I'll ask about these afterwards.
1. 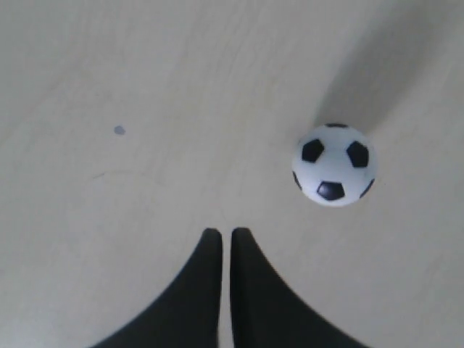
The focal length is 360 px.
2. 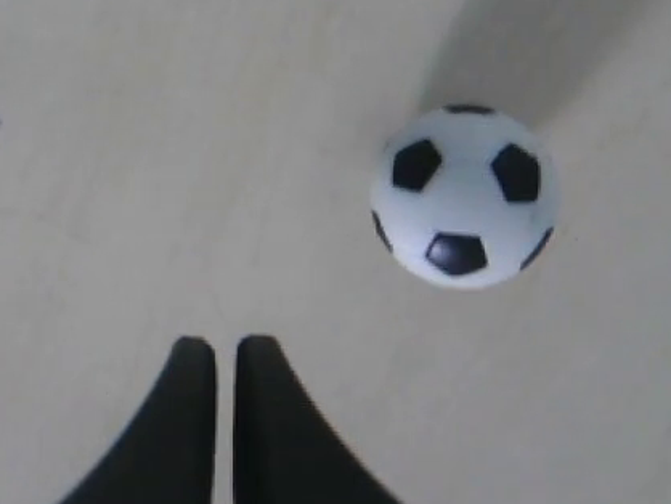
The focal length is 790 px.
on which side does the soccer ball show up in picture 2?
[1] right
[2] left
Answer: [1] right
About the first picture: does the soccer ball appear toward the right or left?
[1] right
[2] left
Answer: [1] right
